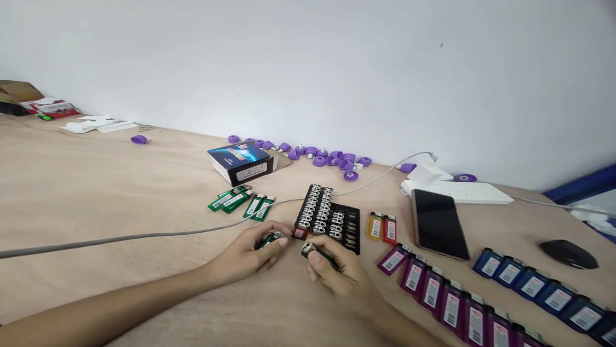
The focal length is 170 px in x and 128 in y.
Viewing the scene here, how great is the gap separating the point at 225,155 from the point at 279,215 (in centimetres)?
23.0

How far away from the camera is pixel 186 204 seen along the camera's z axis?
339mm

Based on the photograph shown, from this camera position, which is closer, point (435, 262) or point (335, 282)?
point (335, 282)

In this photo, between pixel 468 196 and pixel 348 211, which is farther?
pixel 468 196

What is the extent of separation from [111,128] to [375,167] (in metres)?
1.034

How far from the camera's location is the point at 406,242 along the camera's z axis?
35.8cm

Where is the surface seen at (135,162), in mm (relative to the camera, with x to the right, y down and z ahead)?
(-514, -44, 410)

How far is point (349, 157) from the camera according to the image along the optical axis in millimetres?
550

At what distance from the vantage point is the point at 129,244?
0.253 metres

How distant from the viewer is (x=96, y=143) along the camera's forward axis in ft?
1.476

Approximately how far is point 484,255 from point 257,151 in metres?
0.518

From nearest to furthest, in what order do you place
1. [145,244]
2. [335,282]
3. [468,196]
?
[335,282], [145,244], [468,196]

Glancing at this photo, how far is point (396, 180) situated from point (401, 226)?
7.27 inches

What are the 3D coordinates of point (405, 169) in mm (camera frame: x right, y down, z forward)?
(284, -17, 556)

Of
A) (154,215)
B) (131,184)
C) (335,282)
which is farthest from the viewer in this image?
(131,184)

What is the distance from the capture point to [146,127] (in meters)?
0.580

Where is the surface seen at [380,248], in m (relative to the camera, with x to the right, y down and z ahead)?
(0.127, 0.178, 0.342)

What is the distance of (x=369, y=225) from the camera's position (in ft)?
1.224

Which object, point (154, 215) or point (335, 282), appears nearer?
point (335, 282)

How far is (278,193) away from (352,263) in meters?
0.226

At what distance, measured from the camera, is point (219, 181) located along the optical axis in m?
0.405

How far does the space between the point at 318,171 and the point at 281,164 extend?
11.3 cm

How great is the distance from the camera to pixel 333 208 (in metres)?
0.388
